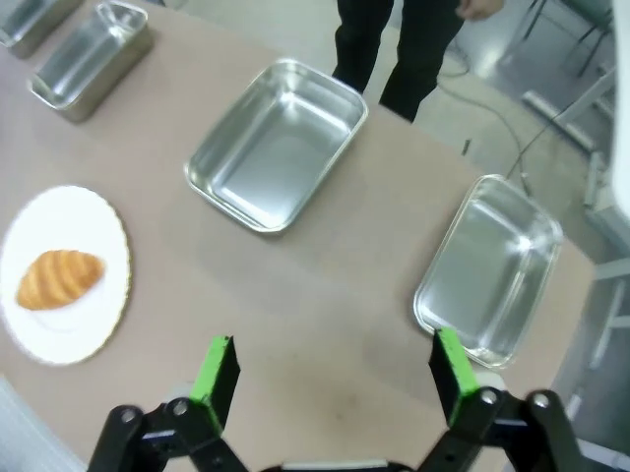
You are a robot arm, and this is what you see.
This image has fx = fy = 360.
[request] What is the distance between the camera and the surface at <541, 84> (millimetres)?
[reply] approx. 1519mm
[request] Guess how far the surface at <347, 336> is from the lens. (in millimetres)
[reply] approx. 361mm
[request] how far apart the surface at <193, 213> and the surface at <551, 212>
(in millimetres)
[reply] approx. 1554mm
[request] Camera distance of the surface at <551, 212> (millimetres)?
[reply] approx. 1359mm
[request] Estimate the distance that separates the surface at <63, 442> and the surface at <347, 336>. (in millimetres)
[reply] approx. 391mm
